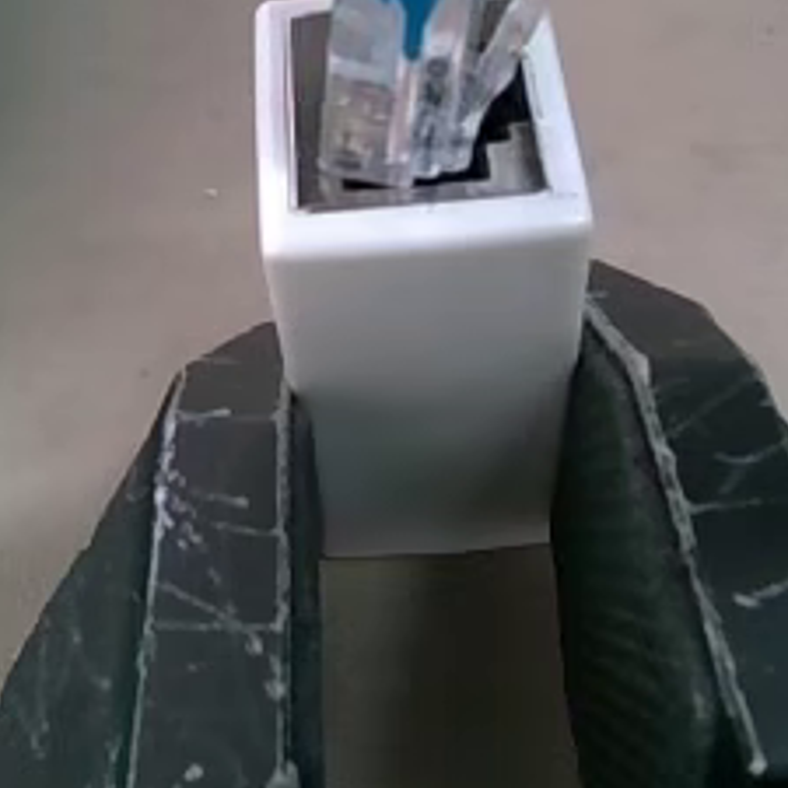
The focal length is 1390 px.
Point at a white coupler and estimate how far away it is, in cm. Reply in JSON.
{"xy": [429, 250], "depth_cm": 7.6}
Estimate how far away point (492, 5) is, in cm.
8.0
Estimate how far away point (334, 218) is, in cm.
7.7
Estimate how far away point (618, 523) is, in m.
0.074
